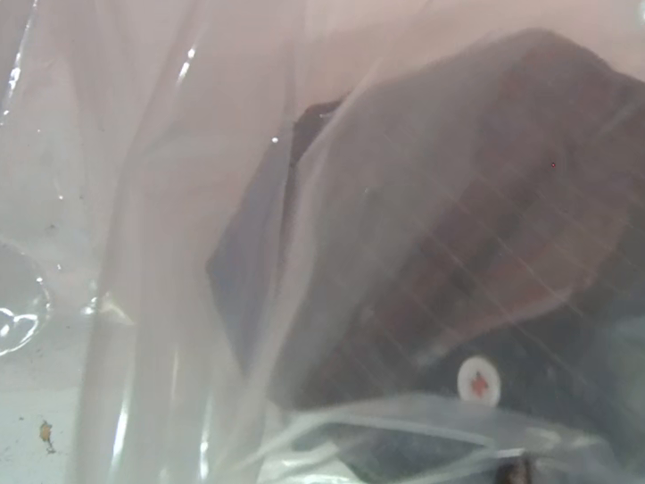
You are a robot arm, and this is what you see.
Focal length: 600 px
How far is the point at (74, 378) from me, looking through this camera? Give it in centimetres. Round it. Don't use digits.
Twenty-eight centimetres.
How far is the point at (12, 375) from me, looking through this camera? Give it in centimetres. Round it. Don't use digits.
Twenty-eight centimetres.
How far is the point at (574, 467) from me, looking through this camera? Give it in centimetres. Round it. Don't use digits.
Sixteen centimetres.
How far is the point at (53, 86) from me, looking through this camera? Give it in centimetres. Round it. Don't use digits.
Twenty-nine centimetres.
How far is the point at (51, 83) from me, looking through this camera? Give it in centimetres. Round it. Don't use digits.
Twenty-nine centimetres.
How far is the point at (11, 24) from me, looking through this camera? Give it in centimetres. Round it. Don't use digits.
Twenty-nine centimetres.
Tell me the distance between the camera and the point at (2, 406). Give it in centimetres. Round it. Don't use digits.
Twenty-eight centimetres.
